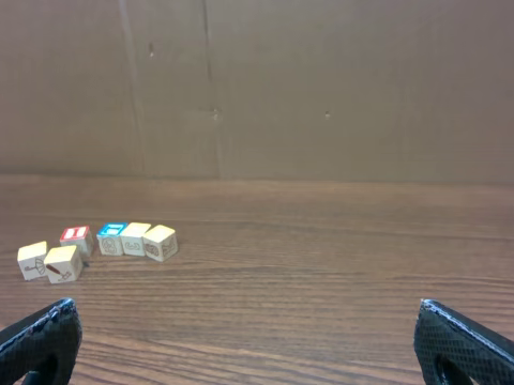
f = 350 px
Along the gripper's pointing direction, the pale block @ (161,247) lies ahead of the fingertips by 0.28m.
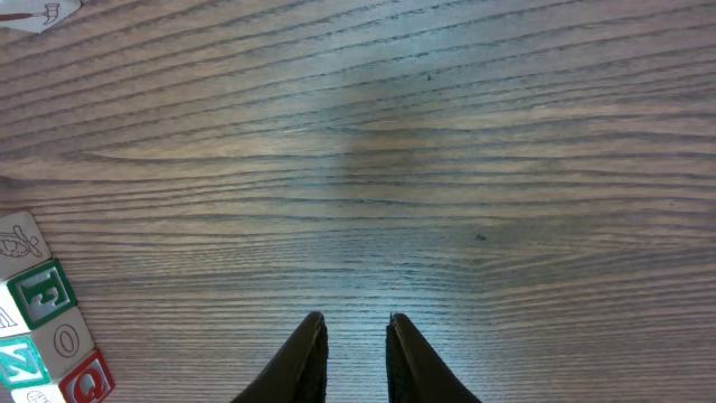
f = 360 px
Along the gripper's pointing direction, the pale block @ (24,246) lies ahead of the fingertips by 0.10m.
